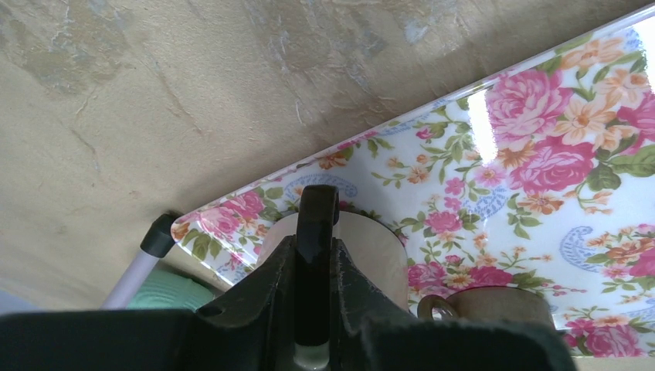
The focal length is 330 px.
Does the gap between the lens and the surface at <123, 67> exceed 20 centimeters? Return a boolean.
False

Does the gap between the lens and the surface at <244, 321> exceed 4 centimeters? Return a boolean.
True

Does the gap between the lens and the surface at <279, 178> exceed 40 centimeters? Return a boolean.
False

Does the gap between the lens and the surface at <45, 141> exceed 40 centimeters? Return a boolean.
False

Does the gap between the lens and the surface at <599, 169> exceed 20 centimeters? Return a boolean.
False

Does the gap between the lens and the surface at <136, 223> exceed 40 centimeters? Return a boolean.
False

